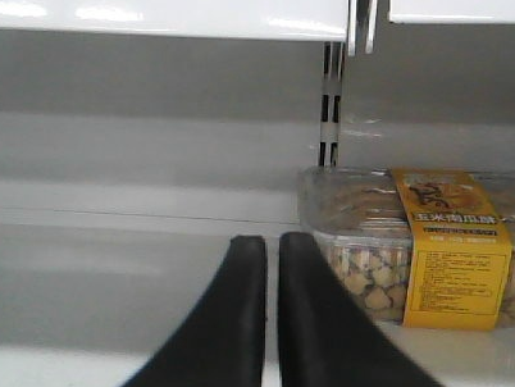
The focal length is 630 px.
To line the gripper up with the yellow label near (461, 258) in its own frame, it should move 14.8 centimeters to the right and 19.7 centimeters down.
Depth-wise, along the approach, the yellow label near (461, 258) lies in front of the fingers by 30.5 centimeters.
